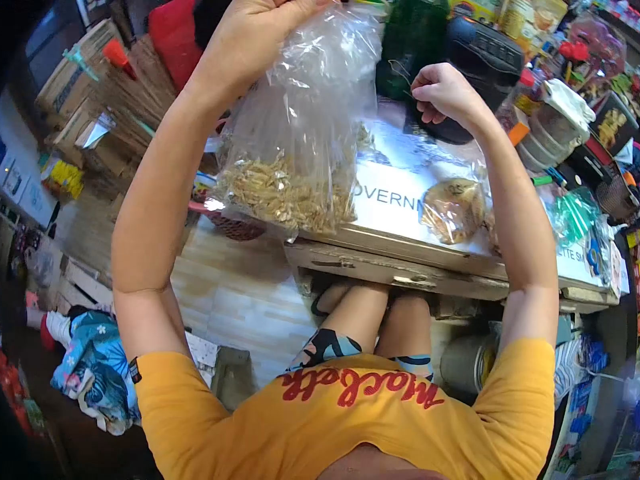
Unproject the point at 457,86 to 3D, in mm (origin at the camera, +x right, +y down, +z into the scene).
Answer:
(149, -175, 203)

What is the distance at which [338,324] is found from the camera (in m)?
0.531

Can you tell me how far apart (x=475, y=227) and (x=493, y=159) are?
0.408ft

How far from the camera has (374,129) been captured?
379 mm

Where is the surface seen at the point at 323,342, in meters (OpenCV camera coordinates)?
(0.004, 0.230, 0.520)

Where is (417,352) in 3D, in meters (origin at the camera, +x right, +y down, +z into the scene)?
(0.223, 0.267, 0.503)

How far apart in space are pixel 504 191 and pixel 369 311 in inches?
15.85

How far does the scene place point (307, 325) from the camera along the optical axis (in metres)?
1.011

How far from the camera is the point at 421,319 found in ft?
1.723

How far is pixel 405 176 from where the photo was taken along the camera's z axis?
340 mm

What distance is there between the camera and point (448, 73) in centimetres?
20.6

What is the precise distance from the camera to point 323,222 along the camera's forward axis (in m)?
0.236

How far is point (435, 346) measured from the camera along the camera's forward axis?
0.971 m

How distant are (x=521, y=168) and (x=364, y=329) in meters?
0.459

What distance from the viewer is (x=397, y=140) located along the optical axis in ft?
1.213
